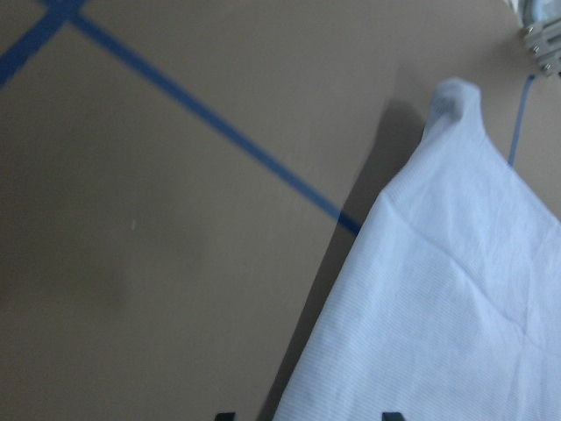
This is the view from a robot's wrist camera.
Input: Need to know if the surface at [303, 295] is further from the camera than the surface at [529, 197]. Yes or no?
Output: no
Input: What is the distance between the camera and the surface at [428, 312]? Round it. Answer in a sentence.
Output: It's about 32 cm away.
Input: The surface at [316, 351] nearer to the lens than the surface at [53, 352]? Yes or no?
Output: no
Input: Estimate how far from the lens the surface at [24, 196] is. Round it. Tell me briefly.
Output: Close to 19 cm.
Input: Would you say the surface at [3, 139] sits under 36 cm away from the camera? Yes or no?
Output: yes
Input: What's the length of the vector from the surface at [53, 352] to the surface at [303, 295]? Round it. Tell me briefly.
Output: Close to 14 cm.
